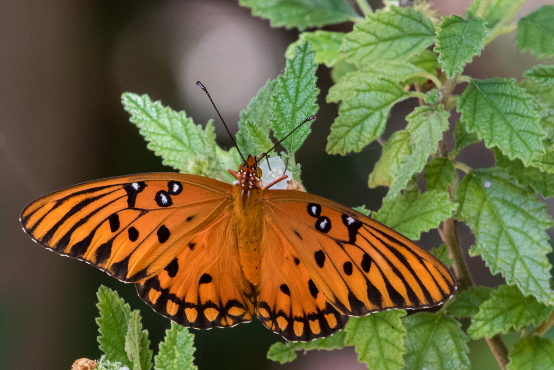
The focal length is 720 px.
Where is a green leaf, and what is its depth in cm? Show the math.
Pixel: (295, 98)
Opposite edges: (289, 153), (304, 43)
Apparent size = sqrt((304 - 289)**2 + (153 - 43)**2) = 111 px
True size ~ 1.8 cm
Depth = focal length * true size / apparent size = 720 * 1.8 / 111 = 11.7 cm
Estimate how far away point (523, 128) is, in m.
0.116
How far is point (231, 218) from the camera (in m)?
0.124
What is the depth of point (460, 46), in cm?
11.3
